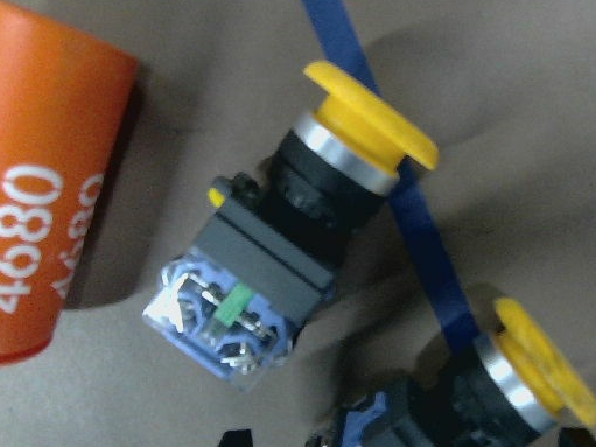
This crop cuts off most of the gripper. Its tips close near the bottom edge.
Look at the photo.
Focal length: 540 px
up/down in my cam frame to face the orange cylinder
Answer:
In my own camera frame, to point at the orange cylinder I have to go up.
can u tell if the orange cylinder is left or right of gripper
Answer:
Aligning the TCP with the orange cylinder requires a shift to the left.
